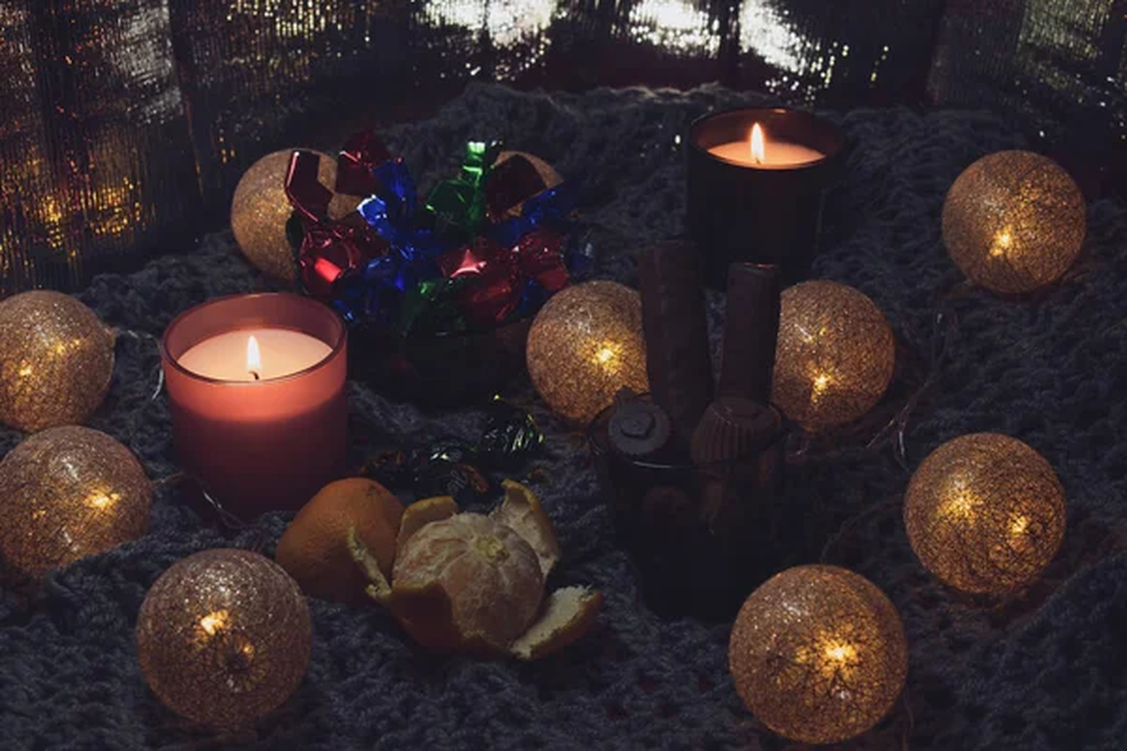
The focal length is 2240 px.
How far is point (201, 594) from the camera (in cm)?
76.8
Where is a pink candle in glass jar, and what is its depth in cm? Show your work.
Position in the image: (258, 398)
Edges: (245, 295), (273, 509)
Apparent size = sqrt((273 - 245)^2 + (509 - 295)^2) = 216 px
True size ≈ 8.7 cm
Distance from the camera = focal length * true size / apparent size = 2240 * 8.7 / 216 = 90.2 cm
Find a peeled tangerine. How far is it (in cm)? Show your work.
Position in the image: (479, 579)
Edges: (352, 547), (598, 611)
Apparent size = sqrt((598 - 352)^2 + (611 - 547)^2) = 254 px
True size ≈ 9.3 cm
Distance from the camera = focal length * true size / apparent size = 2240 * 9.3 / 254 = 82.0 cm
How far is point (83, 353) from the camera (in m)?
0.94
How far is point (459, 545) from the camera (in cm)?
81.7
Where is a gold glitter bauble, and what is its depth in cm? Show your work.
Position in the image: (224, 637)
Edges: (194, 720), (254, 554)
Apparent size = sqrt((254 - 194)^2 + (720 - 554)^2) = 177 px
True size ≈ 6.0 cm
Distance from the camera = focal length * true size / apparent size = 2240 * 6.0 / 177 = 75.9 cm
